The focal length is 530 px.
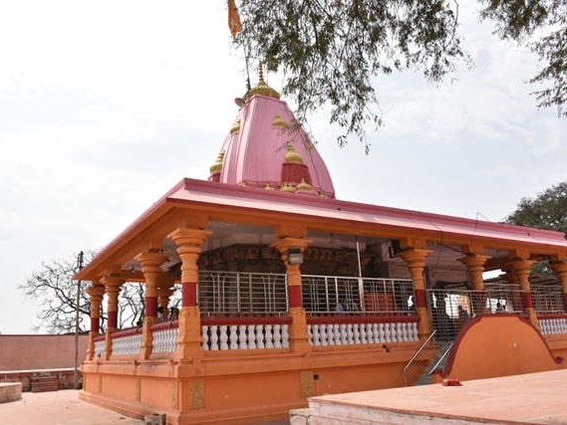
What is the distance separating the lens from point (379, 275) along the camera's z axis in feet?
40.9

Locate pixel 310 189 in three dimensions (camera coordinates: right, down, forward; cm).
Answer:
(65, -56, 1300)

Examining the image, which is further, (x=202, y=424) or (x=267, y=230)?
(x=267, y=230)

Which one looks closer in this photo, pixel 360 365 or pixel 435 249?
pixel 360 365

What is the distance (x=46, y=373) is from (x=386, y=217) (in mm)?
15988

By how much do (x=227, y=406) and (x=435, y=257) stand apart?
26.4 ft

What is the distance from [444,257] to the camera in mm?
14093

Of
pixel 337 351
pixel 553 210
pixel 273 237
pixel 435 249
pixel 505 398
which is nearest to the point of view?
pixel 505 398

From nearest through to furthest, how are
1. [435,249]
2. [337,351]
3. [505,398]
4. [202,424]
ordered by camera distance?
1. [505,398]
2. [202,424]
3. [337,351]
4. [435,249]

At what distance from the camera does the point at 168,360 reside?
765cm

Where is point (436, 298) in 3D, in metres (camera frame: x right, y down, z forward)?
(3.48, 1.94, 12.16)

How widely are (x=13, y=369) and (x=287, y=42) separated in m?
22.4

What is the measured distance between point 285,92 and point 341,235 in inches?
171

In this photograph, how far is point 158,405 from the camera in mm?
8216

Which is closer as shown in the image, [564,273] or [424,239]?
[424,239]

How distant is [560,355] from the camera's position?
1193cm

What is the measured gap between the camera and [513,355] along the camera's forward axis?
9999 millimetres

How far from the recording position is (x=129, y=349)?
1016 centimetres

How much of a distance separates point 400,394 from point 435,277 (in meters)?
9.09

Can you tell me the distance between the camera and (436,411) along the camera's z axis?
4.44 m

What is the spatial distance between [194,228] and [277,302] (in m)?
2.89

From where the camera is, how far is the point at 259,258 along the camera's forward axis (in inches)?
426

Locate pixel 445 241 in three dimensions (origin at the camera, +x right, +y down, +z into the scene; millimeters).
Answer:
(3238, 576, 10687)
